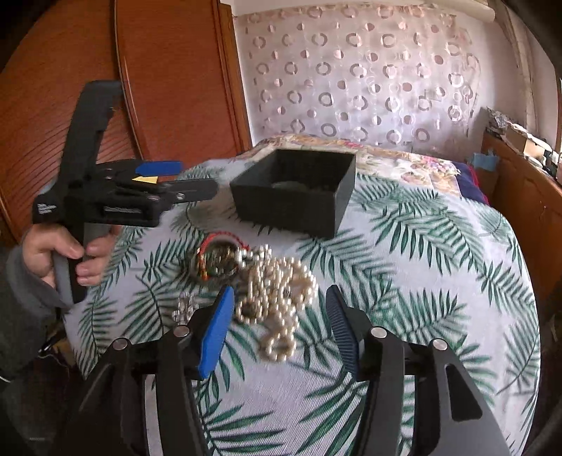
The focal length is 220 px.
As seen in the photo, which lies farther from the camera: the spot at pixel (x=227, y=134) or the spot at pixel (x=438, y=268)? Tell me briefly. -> The spot at pixel (x=227, y=134) is deeper.
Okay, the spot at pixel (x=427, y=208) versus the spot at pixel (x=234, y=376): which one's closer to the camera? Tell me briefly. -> The spot at pixel (x=234, y=376) is closest.
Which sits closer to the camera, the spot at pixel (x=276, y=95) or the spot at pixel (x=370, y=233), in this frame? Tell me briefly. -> Pretty sure it's the spot at pixel (x=370, y=233).
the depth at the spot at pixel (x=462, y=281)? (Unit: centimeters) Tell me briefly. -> Looks like 15.8 cm.
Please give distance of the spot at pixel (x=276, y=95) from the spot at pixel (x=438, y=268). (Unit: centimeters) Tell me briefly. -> About 228.5 cm, straight-line.
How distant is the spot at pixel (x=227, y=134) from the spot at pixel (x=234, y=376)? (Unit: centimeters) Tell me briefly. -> I get 141.4 cm.
